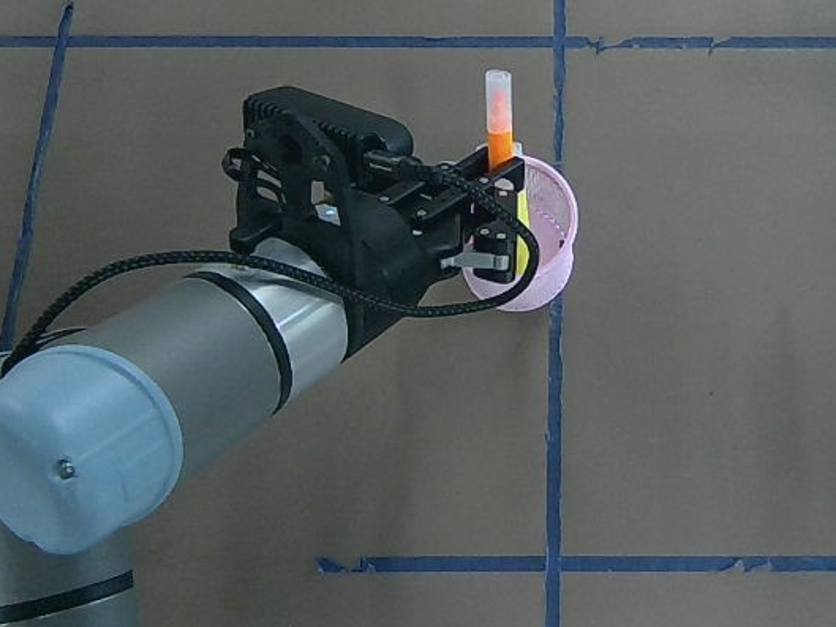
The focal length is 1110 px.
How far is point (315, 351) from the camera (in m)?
0.504
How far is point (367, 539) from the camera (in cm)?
76.1
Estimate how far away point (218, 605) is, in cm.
74.3
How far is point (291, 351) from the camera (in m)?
0.491
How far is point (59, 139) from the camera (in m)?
0.859
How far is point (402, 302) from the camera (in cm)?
55.8
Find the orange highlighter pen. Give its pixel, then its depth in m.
(500, 125), 0.667 m
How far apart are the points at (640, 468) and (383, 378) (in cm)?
19.6
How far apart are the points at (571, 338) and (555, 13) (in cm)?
27.1
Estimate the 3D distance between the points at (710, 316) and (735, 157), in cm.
12.9
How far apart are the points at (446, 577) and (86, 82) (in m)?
0.480
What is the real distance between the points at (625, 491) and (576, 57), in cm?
34.1
